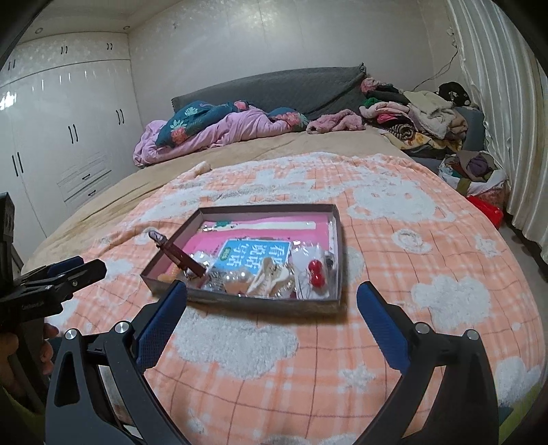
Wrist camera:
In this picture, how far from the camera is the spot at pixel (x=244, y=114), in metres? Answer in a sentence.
Seen from the camera, the spot at pixel (x=244, y=114) lies at a depth of 1.459 m.

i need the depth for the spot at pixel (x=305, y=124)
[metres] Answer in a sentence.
From the lens, the spot at pixel (x=305, y=124) is about 1.495 m away.

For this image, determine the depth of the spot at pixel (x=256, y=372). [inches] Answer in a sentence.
The range from the camera to the spot at pixel (x=256, y=372) is 7.6 in.

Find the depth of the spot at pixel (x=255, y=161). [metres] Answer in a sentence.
Relative to the camera, the spot at pixel (x=255, y=161) sits at a depth of 0.935 m.

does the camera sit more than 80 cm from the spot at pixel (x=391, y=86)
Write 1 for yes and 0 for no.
1

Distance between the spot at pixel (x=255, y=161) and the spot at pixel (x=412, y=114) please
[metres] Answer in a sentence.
The spot at pixel (x=412, y=114) lies at a distance from the spot at pixel (x=255, y=161) of about 1.358 m.

